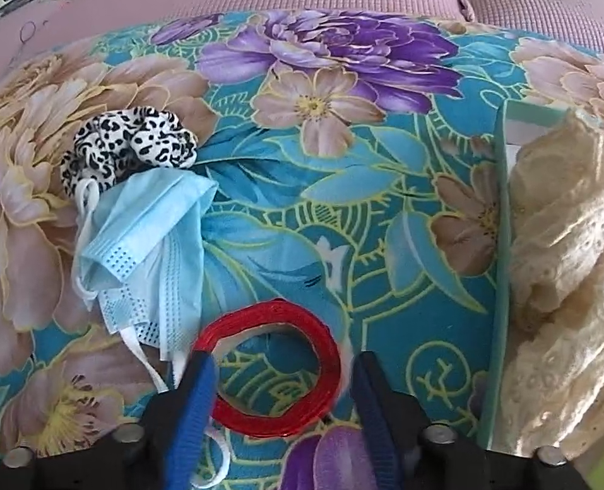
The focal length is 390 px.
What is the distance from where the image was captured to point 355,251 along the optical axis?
0.561ft

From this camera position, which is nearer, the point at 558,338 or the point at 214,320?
the point at 558,338

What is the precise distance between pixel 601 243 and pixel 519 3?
1.310 ft

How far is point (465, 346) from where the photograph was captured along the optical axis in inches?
5.58

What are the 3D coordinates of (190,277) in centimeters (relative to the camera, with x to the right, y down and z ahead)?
(-4.9, 1.4, 16.5)

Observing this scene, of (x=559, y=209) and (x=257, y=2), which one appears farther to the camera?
(x=257, y=2)

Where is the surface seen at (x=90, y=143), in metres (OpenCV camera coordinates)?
(-0.107, -0.053, 0.173)

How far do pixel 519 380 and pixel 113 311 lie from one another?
0.479 feet

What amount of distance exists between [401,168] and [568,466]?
16.0 centimetres

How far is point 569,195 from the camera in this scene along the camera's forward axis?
0.313 ft

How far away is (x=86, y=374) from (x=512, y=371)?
0.178 m

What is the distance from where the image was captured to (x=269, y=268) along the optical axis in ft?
0.564

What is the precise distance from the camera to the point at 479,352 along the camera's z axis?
5.50 inches

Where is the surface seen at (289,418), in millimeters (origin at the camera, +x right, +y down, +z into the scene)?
(-4, 65, 136)

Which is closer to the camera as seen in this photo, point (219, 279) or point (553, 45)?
point (219, 279)

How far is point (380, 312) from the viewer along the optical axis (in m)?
0.155

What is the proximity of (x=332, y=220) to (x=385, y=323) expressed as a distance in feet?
0.183

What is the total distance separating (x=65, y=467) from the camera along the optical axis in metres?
0.064

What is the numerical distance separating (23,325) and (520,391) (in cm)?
23.8

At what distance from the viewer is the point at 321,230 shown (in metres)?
0.180

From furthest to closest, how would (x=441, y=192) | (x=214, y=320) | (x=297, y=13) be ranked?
1. (x=297, y=13)
2. (x=441, y=192)
3. (x=214, y=320)

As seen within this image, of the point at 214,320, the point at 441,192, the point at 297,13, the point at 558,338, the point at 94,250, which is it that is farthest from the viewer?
the point at 297,13

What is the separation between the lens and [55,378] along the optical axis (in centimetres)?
15.7
